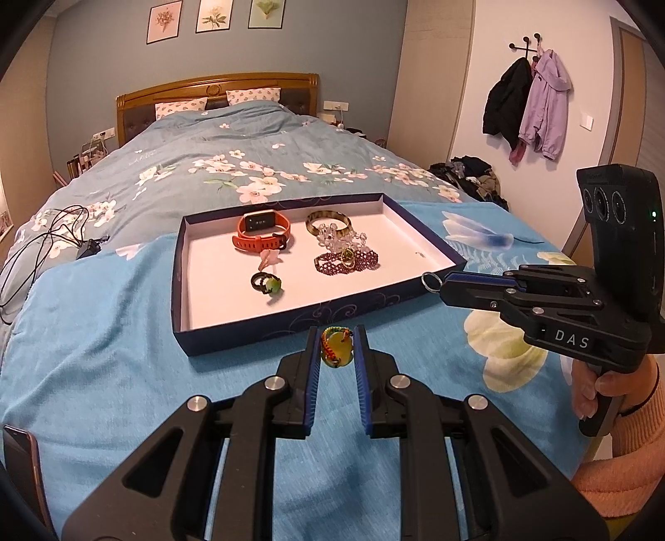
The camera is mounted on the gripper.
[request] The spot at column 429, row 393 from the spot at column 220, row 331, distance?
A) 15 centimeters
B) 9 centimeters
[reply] A
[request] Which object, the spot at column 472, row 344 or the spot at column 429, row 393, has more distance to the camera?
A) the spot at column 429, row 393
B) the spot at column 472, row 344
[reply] B
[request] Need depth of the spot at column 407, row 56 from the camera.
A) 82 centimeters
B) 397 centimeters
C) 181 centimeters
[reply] C
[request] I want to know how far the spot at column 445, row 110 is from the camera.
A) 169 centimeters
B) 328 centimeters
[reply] A
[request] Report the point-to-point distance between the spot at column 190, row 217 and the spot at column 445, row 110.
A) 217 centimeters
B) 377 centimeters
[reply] A
